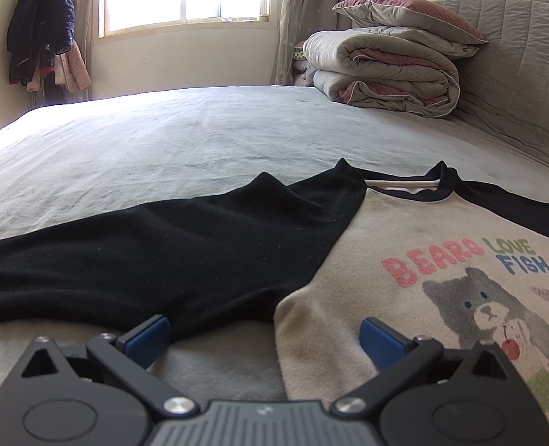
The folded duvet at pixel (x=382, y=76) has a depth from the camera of 84.5 centimeters.
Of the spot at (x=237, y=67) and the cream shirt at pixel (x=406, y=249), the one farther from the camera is the spot at (x=237, y=67).
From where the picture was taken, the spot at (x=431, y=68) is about 83.3 centimeters away.
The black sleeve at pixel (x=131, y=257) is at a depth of 18.0 centimeters.
